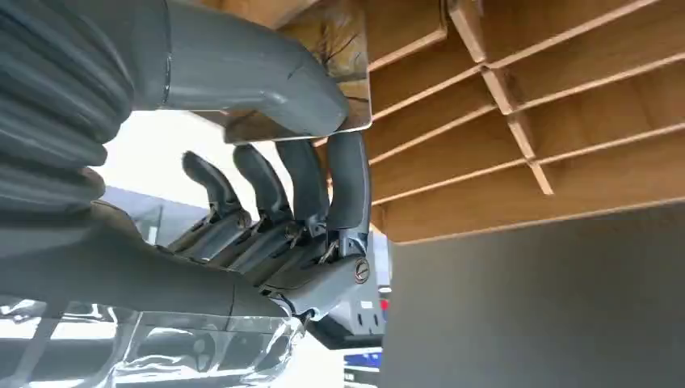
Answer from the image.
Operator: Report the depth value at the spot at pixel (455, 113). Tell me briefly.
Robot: Looks like 140 mm.
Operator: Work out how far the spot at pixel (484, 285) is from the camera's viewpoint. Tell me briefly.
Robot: I'd estimate 253 mm.
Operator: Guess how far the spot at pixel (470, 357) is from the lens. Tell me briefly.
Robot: I'd estimate 234 mm.
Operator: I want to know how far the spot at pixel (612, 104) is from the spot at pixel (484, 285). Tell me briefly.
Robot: Roughly 158 mm.
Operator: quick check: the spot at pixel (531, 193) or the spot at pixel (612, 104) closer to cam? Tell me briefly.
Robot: The spot at pixel (612, 104), it seems.
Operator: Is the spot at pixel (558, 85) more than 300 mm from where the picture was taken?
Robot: nope
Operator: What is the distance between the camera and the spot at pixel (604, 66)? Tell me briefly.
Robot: About 114 mm.
